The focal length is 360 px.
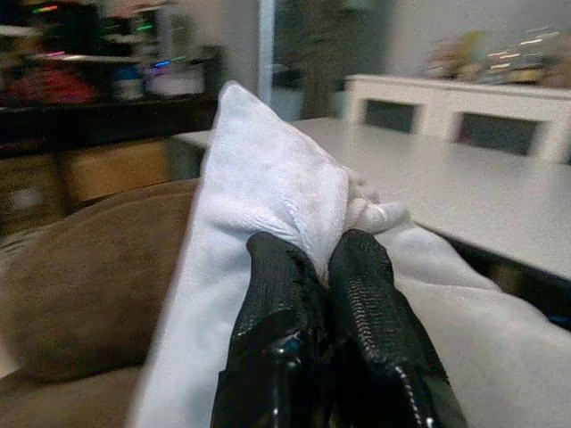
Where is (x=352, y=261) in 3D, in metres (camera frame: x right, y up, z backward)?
(0.014, -0.011, -0.075)

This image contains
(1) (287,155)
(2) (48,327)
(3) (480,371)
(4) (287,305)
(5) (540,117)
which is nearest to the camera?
(4) (287,305)

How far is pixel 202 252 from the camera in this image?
0.12 metres

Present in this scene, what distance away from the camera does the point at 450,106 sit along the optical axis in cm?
107.6

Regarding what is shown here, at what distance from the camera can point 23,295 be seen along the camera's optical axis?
24.32 inches

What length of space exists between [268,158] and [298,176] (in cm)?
2.2

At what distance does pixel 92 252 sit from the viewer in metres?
0.65

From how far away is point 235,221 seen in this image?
0.369ft

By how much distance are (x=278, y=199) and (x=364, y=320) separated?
2.06 inches

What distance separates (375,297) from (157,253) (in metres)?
0.65

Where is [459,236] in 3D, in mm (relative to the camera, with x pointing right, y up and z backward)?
(256, -39, -527)

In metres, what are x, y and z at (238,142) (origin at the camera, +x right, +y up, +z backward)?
(-0.019, 0.028, -0.150)

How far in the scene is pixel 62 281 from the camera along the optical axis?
631mm

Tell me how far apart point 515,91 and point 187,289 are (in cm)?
110.7

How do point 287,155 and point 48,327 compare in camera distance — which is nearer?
point 287,155

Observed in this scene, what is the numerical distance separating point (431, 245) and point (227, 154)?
0.09 metres

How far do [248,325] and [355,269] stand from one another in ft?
0.08

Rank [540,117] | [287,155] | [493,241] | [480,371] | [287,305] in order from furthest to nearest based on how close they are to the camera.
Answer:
[540,117] > [493,241] > [287,155] > [480,371] > [287,305]

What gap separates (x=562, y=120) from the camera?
901mm

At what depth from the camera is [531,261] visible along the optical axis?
1.556 ft

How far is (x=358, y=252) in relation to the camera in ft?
0.25

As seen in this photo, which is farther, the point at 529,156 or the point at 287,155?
the point at 529,156

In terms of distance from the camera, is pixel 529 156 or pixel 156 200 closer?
pixel 156 200
